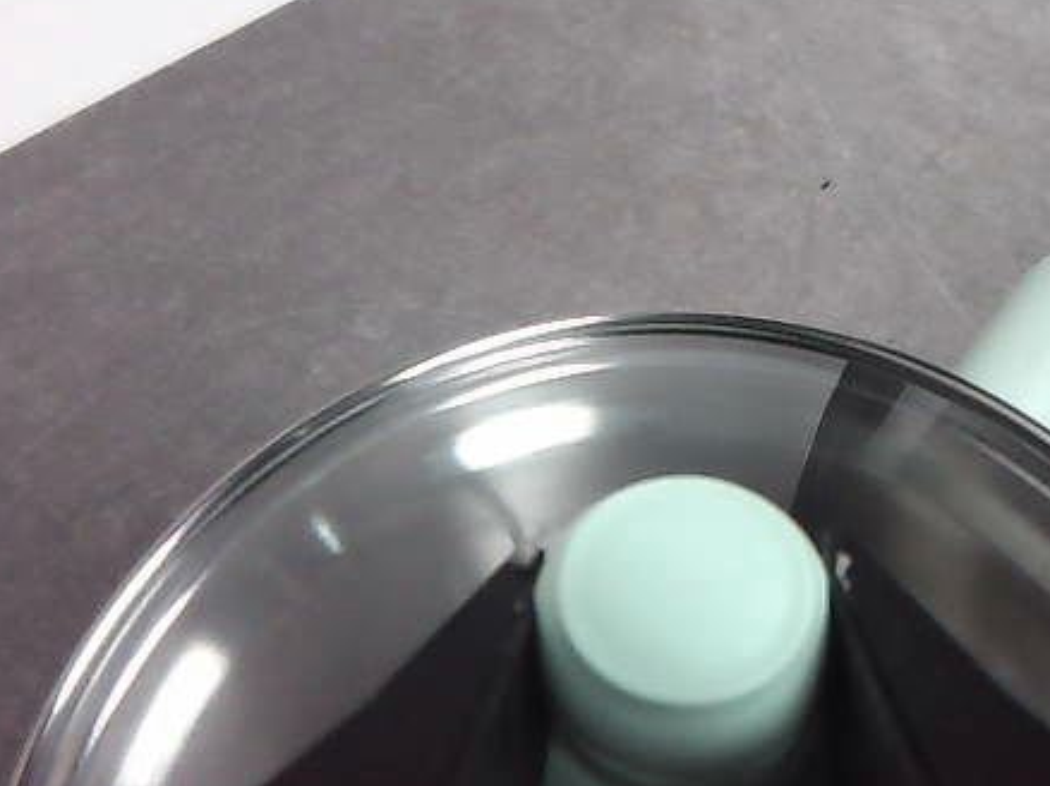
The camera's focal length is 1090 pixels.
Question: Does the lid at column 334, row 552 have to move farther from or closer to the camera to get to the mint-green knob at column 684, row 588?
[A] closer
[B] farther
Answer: A

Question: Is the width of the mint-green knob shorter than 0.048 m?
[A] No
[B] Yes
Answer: B

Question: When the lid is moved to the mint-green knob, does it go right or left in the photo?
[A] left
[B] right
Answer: B

